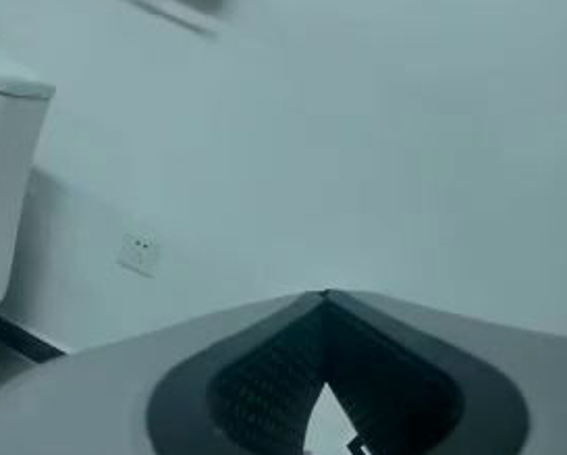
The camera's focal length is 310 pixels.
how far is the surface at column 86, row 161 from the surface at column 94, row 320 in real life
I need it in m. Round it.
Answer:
0.38 meters
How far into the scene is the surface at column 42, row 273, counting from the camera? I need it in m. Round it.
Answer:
0.67 meters
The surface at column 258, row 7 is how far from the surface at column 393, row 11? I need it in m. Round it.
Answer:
0.29 meters
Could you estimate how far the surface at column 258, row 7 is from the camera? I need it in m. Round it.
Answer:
0.51 meters
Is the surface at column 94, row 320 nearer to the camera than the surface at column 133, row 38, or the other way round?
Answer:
The surface at column 133, row 38
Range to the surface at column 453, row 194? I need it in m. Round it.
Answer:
0.67 meters
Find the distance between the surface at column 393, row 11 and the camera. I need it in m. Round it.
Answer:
0.52 meters
